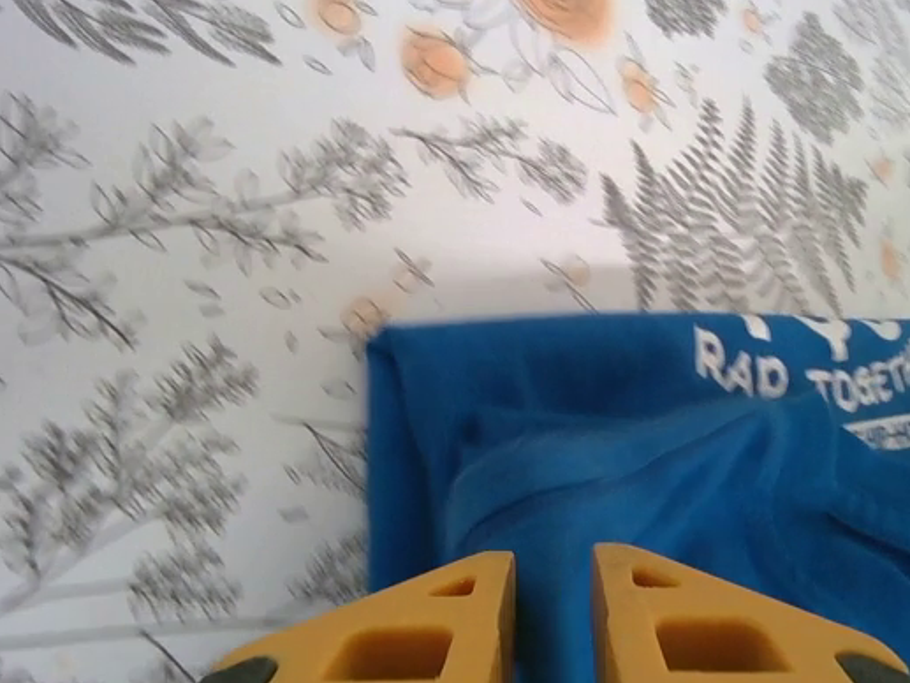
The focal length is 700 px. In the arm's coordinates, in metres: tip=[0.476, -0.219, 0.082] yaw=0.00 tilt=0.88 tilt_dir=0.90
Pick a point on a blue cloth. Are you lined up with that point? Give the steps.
Blue cloth: at (777, 483)
Where the gripper would land if lowered vertically: (361, 543)
Offset right in the image ≈ 0.086 m
Offset up in the image ≈ 0.011 m
Image right, in the arm's axes = (cos(yaw), sin(yaw)) = (cos(0.00), sin(0.00)) = (1.000, 0.000)
Image up, in the arm's axes = (-sin(yaw), cos(yaw)) = (0.000, 1.000)
Move = offset right · image right + offset up · image up = 0.086 · (1.000, 0.000) + 0.011 · (0.000, 1.000) = (0.086, 0.011) m
Goal = tip + move = (0.476, -0.219) + (0.086, 0.011) = (0.562, -0.208) m
Distance to move = √(0.086² + 0.011²) = 0.087 m
Lined up (within 0.02 m)? 0.087 ≥ 0.02, so no
